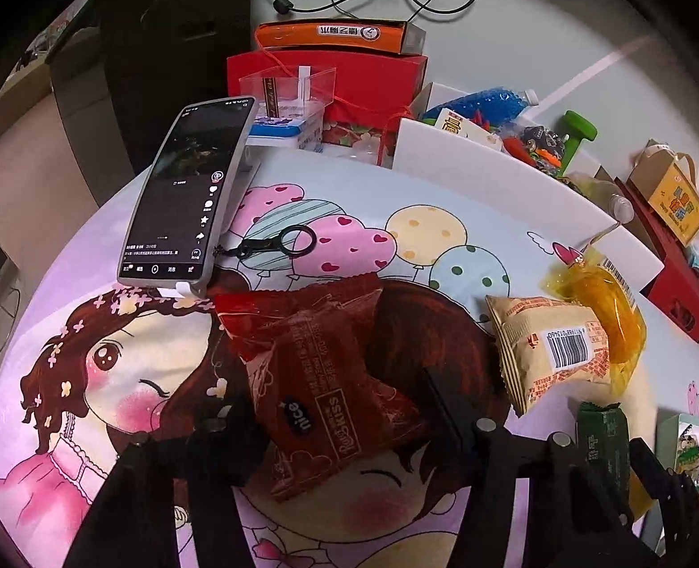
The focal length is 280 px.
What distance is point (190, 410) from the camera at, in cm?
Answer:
10.2 cm
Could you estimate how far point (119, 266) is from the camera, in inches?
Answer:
5.4 in
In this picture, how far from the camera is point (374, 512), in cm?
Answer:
8.5 cm
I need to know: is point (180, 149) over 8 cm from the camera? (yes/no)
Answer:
Yes
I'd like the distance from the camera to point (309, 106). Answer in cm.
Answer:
31.4 cm
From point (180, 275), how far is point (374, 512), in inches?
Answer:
6.2 in
